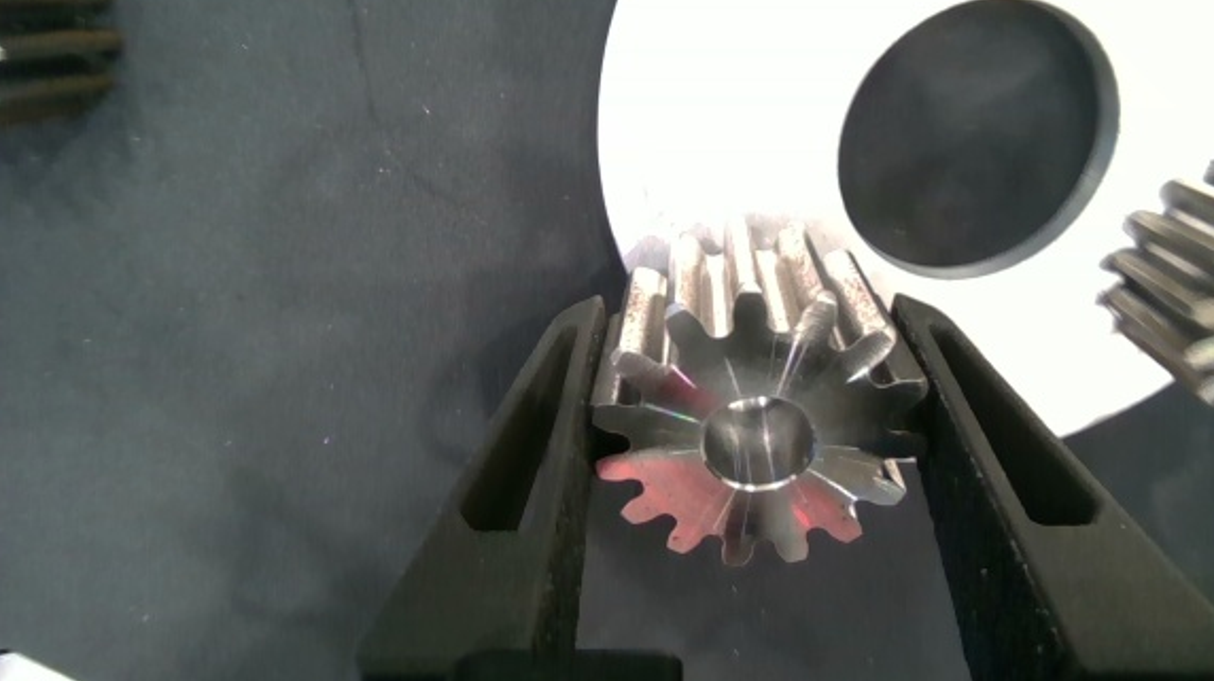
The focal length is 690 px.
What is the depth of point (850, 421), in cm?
9.8
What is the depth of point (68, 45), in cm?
11.7
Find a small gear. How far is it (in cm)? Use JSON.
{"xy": [765, 382], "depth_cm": 9.6}
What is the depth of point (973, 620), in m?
0.086
